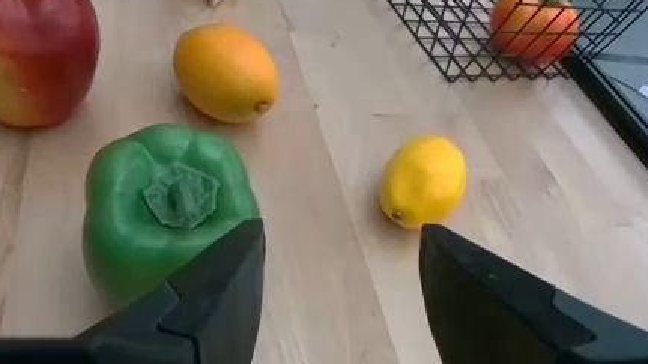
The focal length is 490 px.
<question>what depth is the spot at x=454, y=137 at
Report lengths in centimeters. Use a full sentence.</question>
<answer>The spot at x=454, y=137 has a depth from the camera of 39.1 cm.</answer>
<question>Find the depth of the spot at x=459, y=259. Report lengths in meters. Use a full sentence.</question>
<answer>The spot at x=459, y=259 lies at roughly 0.088 m from the camera.</answer>
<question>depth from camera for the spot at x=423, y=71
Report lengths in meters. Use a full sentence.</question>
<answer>The z-distance from the camera to the spot at x=423, y=71 is 0.438 m.</answer>
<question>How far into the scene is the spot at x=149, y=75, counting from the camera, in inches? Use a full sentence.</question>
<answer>Along the camera's viewing axis, the spot at x=149, y=75 is 13.2 in out.</answer>
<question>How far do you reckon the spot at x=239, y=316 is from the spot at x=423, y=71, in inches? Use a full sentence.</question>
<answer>The segment joining the spot at x=239, y=316 and the spot at x=423, y=71 has a length of 15.4 in.</answer>
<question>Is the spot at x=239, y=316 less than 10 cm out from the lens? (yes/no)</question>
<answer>yes</answer>
